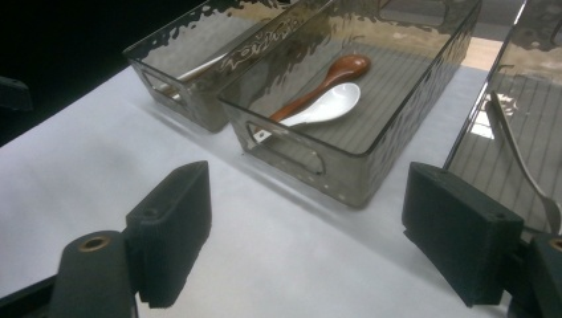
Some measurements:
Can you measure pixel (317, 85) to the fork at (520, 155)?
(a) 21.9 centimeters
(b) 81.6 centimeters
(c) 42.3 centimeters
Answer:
a
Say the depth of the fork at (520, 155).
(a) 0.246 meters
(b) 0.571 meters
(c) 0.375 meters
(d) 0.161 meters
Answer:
a
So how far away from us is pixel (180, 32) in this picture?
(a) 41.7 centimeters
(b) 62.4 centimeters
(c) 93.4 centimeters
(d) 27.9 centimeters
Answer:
a
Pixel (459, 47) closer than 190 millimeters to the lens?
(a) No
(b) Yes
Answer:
a
